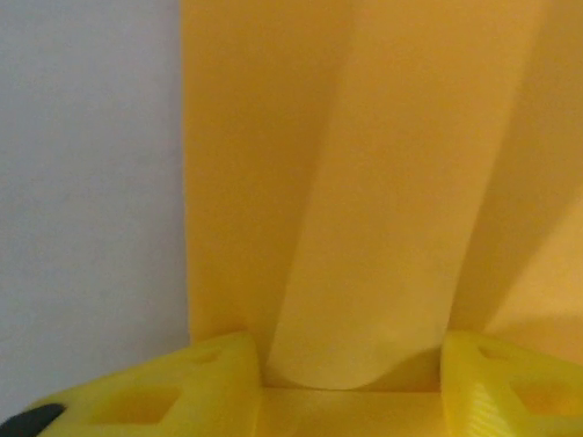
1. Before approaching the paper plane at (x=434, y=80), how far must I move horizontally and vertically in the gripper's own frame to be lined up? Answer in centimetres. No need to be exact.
It's 2cm right and 5cm up in the gripper's frame.
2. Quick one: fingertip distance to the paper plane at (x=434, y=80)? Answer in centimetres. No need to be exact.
6cm in a straight line.
